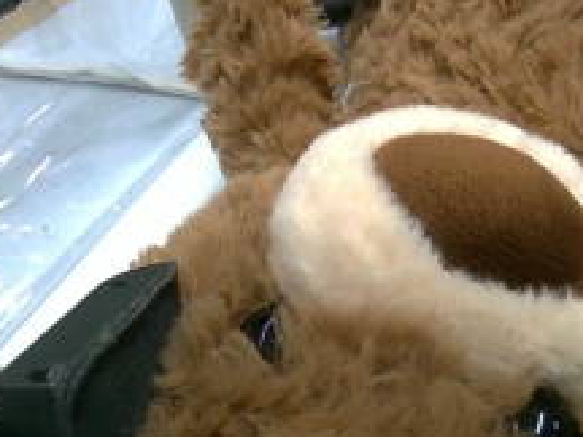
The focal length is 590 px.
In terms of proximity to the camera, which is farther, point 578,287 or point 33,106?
point 33,106

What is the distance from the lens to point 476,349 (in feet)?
0.245

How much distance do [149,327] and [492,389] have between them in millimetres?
48

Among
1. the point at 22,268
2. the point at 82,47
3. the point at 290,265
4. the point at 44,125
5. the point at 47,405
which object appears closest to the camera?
the point at 47,405

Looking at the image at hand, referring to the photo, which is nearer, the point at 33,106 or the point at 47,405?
the point at 47,405

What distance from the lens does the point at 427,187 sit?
8.3 centimetres

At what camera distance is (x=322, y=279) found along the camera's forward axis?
0.082 metres

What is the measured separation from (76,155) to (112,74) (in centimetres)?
6.7

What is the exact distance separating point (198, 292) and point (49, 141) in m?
0.268

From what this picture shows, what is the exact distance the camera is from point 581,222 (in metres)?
0.078

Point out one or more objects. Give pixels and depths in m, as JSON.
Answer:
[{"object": "cream muzzle", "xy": [462, 238], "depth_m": 0.078}]

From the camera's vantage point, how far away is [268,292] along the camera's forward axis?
9.1 centimetres

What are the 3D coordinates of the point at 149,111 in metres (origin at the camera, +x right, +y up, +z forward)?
(-0.076, 0.058, 0.336)

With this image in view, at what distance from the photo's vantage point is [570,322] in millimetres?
73

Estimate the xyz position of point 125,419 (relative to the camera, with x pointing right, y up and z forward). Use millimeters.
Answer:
(-21, -26, 77)

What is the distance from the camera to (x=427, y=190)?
83mm

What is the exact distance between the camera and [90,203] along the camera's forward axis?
0.286 meters

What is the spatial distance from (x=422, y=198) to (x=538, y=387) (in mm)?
30
